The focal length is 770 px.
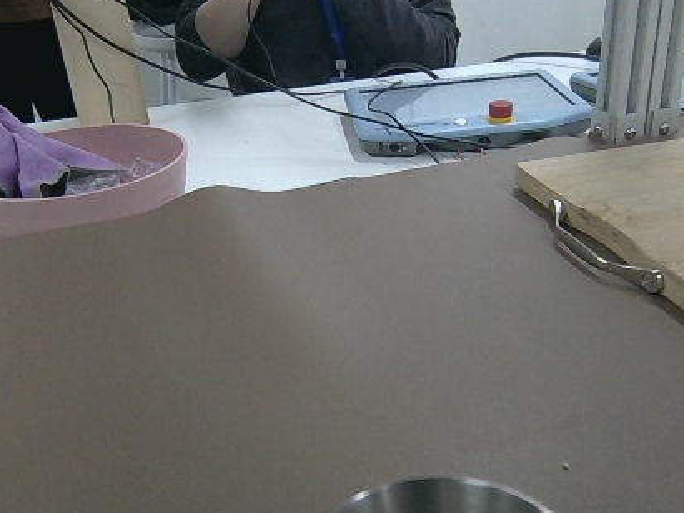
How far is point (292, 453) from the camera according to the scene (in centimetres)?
31.9

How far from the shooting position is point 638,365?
35.7 centimetres

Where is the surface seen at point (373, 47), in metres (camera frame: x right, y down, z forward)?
(0.052, -0.338, 1.276)

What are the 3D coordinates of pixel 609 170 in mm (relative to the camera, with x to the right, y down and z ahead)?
(186, -60, 533)

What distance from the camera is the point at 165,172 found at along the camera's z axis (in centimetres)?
66.5

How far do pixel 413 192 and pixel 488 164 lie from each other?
0.079 meters

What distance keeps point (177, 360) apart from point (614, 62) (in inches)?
16.12

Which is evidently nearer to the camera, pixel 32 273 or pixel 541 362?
pixel 541 362

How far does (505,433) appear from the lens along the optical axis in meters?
0.321

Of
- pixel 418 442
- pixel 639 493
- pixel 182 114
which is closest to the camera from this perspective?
pixel 639 493

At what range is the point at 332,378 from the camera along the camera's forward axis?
1.199 ft

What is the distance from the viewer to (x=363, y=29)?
1253mm

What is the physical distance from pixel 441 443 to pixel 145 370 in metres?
0.154

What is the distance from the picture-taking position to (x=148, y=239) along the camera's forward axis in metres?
0.520

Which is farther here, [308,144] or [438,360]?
[308,144]

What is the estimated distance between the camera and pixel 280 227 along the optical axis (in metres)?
0.524

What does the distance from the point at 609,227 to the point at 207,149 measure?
66.7 cm

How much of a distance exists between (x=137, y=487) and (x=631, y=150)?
425mm

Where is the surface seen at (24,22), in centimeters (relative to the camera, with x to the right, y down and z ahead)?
(-56.3, -41.4, 143.5)

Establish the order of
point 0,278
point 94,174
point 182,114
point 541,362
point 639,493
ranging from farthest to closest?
point 182,114 > point 94,174 > point 0,278 > point 541,362 > point 639,493

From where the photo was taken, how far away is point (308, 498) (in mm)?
295

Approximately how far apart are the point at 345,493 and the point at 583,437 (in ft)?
0.337

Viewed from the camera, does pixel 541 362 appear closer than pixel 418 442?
No
